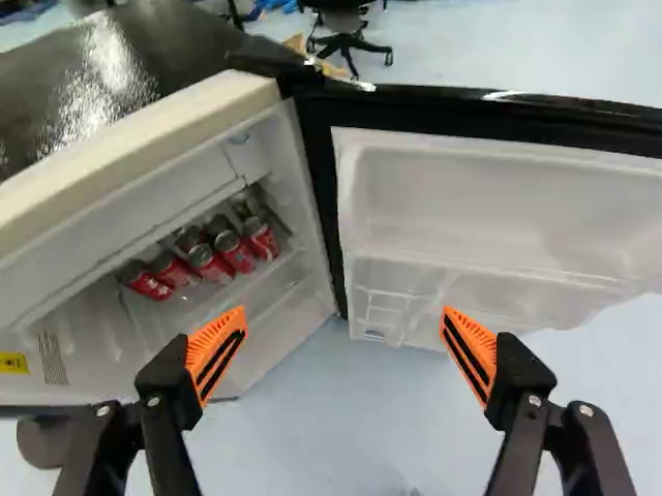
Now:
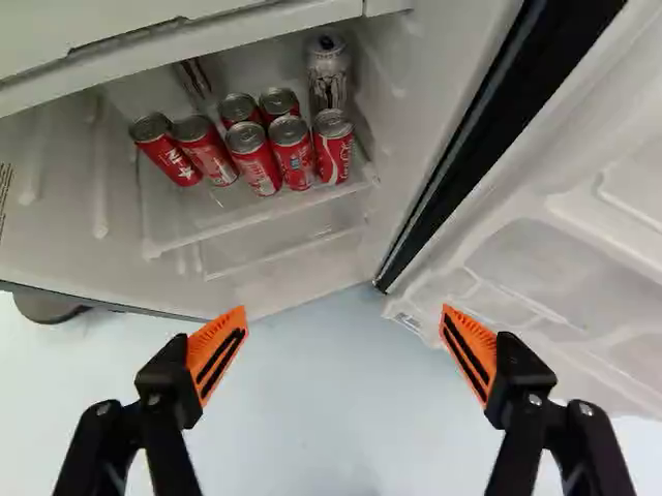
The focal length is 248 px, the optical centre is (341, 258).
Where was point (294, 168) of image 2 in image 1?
[240, 261]
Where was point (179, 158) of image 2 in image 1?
[156, 283]
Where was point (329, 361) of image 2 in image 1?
[325, 393]
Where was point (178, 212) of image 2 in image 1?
[164, 320]
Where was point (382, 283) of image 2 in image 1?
[342, 312]
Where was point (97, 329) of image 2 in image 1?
hidden
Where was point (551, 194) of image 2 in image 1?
[353, 249]
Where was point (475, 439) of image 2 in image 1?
[460, 406]
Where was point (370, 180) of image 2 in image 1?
[295, 247]
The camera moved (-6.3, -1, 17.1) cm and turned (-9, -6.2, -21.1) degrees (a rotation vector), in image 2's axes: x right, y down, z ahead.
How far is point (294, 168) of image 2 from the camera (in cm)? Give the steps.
In image 1: (240, 261)
Lens distortion: small
Without the rotation = (240, 261) rotated by (9, 6.2, 21.1) degrees = (280, 192)
Shift in y = 192 − 168 = 24 px
Pixels from centre = 192 − 258 = -66 px
Depth = (focal length × move down − pixels from centre × move ahead) / shift = (248 × (-1) − (-66) × 17.1) / 24 = (-248 − (-1128.6)) / 24 = 880.6 / 24 = 36.7 cm
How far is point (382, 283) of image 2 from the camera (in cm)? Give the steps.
In image 1: (342, 312)
Lens distortion: small
Without the rotation = (342, 312) rotated by (9, 6.2, 21.1) degrees = (356, 275)
Shift in x = 356 − 382 = -26 px
Pixels from centre = 356 − 341 = 15 px
Depth = (focal length × move right − pixels from centre × move ahead) / shift = (248 × (-6.3) − 15 × 17.1) / (-26) = (-1562.4 − 256.5) / (-26) = -1818.9 / (-26) = 70.0 cm
